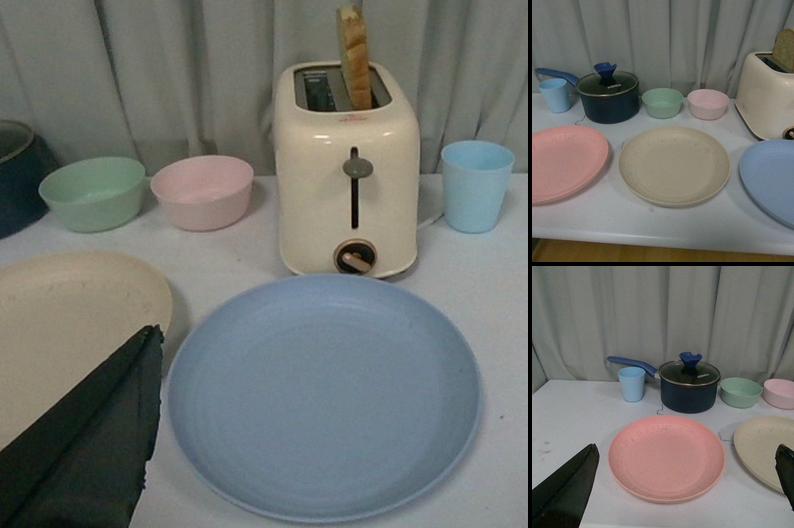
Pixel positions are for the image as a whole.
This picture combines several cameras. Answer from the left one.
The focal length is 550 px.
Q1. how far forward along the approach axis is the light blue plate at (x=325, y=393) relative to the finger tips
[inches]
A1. 8.2

